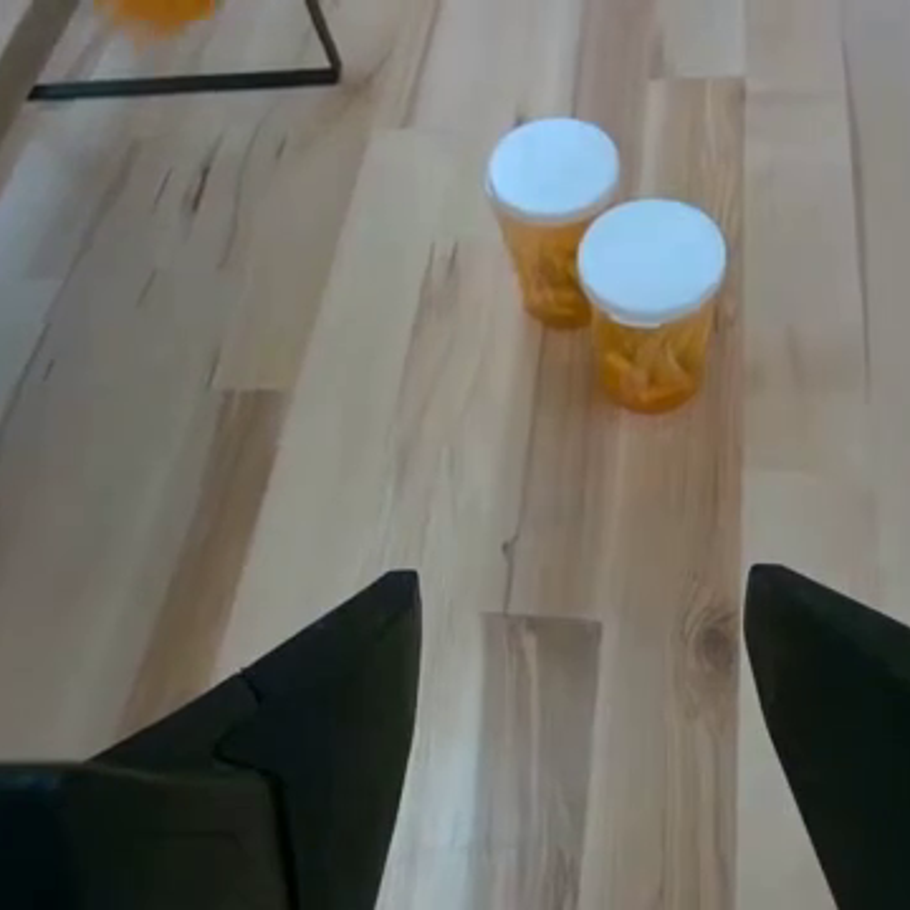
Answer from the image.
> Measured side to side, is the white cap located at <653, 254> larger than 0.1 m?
no
